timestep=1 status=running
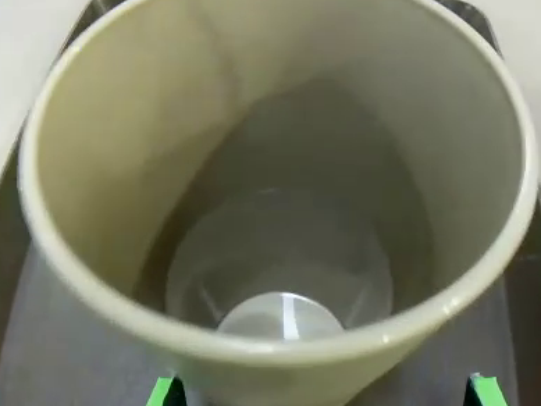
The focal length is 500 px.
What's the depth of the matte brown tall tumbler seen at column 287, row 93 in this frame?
Around 12.0 cm.

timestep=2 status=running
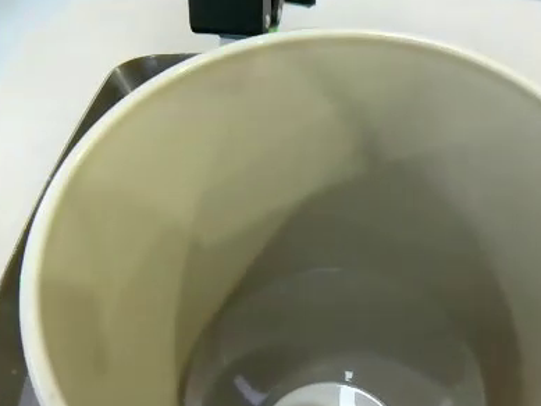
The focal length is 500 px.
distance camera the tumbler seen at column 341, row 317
I'd estimate 15.0 cm.

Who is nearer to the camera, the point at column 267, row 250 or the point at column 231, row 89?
The nearer one is the point at column 231, row 89.

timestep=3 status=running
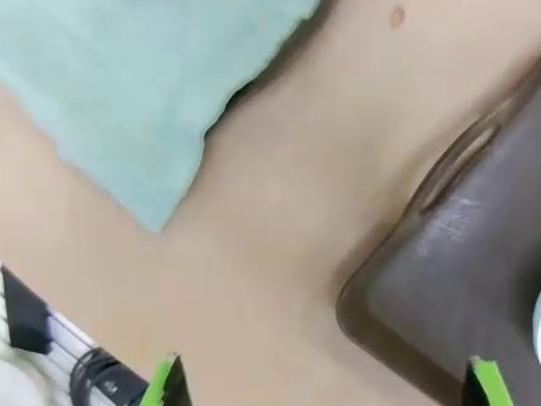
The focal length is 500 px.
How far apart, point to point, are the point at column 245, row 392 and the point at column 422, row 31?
Looks like 31.6 cm.

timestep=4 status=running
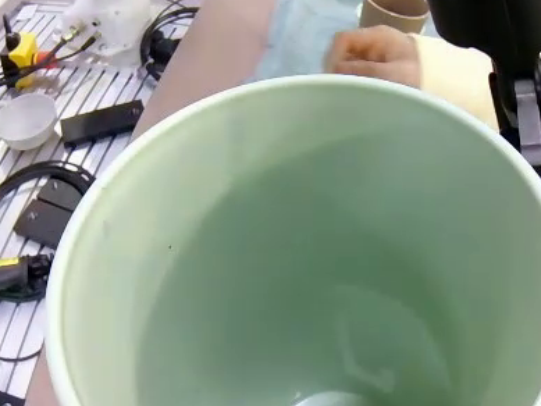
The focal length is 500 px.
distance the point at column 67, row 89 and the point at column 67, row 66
It comes to 7.1 cm.

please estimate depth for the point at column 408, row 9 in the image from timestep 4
Depth: 62.5 cm.

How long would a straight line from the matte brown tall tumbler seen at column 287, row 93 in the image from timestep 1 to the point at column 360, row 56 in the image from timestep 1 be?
Best guess: 2.1 cm.

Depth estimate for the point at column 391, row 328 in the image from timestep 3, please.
Estimated at 37.1 cm.

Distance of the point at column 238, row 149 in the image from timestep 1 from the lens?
I'd say 13.1 cm.

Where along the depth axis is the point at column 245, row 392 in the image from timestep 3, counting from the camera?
Roughly 40.3 cm from the viewpoint.

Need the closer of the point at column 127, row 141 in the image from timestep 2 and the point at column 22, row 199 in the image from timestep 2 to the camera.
It looks like the point at column 127, row 141 in the image from timestep 2 is nearer.

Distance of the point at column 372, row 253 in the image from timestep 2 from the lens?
Approximately 14.2 cm.

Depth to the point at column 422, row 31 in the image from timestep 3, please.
I'd say 32.8 cm.

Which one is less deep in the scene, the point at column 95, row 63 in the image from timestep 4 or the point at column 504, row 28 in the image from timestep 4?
The point at column 504, row 28 in the image from timestep 4, I think.

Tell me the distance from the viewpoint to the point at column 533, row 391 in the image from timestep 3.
Depth: 37.1 cm.

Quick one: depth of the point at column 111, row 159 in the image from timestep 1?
Somewhere near 10.3 cm.

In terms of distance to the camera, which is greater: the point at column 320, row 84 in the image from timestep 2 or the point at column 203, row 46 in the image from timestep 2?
That would be the point at column 203, row 46 in the image from timestep 2.

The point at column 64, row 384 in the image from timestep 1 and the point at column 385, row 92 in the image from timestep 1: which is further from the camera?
Probably the point at column 64, row 384 in the image from timestep 1.

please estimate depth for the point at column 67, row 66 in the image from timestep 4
It's roughly 92.6 cm from the lens.

